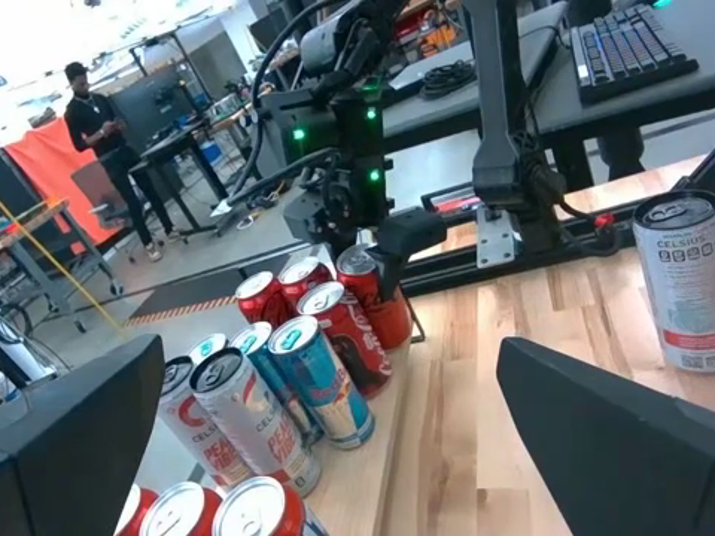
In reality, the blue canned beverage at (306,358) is 5.1 cm wide.
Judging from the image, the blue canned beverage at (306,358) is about 14.1 cm long.
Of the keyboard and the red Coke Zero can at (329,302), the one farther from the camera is the keyboard.
